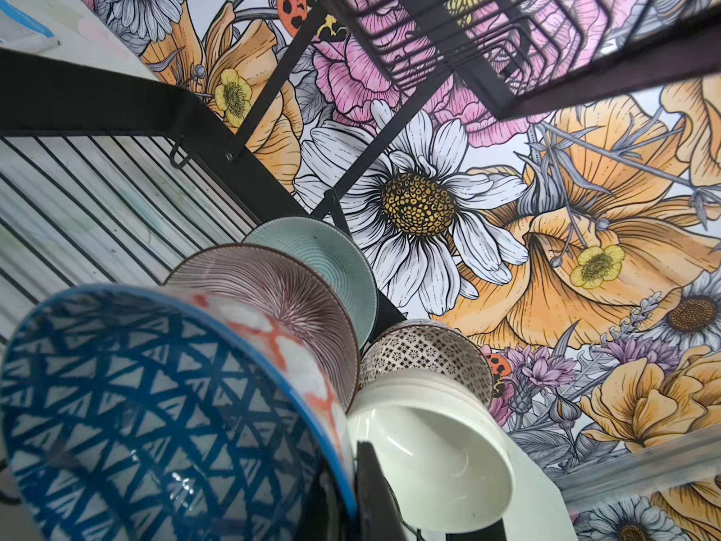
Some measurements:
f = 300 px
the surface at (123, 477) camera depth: 0.105 m
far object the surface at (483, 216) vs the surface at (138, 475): The surface at (483, 216)
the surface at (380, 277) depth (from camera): 0.484 m
